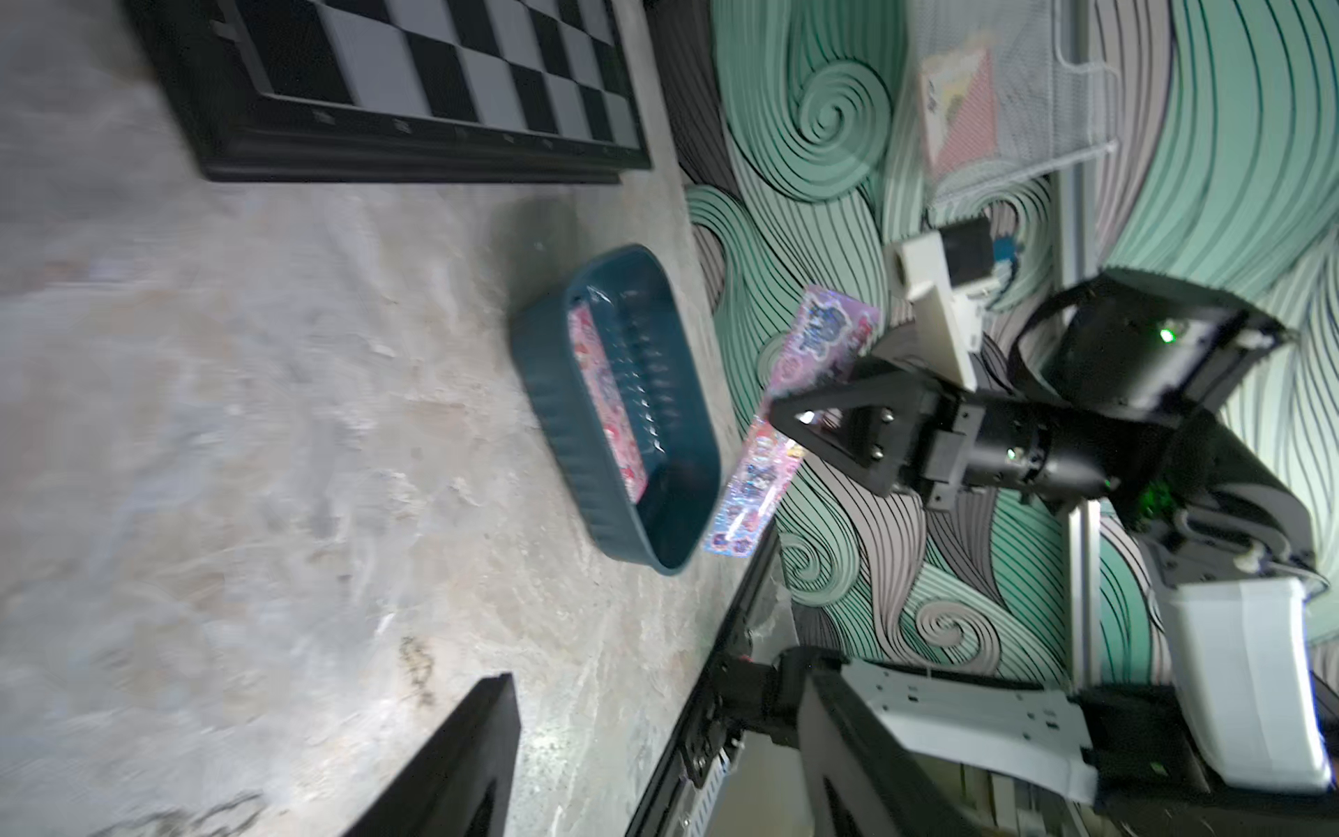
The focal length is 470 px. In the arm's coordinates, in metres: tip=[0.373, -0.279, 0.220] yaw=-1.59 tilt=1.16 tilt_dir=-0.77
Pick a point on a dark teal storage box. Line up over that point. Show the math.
Dark teal storage box: at (681, 478)
Where the gripper would land: (257, 623)
Error right in the picture ≈ 0.329 m
Error up in the picture ≈ 0.101 m
Picture right, in the arm's axes = (cos(yaw), sin(yaw)) = (cos(-1.59), sin(-1.59)) = (-0.019, -1.000)
Picture up, in the arm's axes = (-sin(yaw), cos(yaw)) = (1.000, -0.019)
Move = error right × picture right + error up × picture up = 0.329 × (-0.019, -1.000) + 0.101 × (1.000, -0.019) = (0.095, -0.331) m
Target = tip + move = (0.373, -0.279) + (0.095, -0.331) = (0.468, -0.610) m
Distance to move = √(0.095² + (-0.331)²) = 0.344 m
Lined up before the move (within 0.02 m)? 0.344 ≥ 0.02, so no
